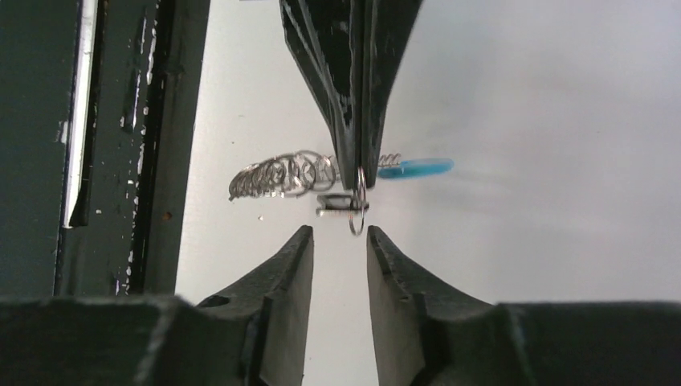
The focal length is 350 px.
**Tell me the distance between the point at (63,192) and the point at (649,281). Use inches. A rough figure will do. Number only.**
25

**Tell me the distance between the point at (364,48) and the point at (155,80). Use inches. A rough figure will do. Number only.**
10

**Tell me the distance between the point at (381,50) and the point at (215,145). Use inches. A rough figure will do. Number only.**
10

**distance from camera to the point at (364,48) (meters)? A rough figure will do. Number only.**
0.11

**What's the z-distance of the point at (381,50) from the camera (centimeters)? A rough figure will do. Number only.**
11

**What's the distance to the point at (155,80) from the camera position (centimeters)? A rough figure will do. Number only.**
31

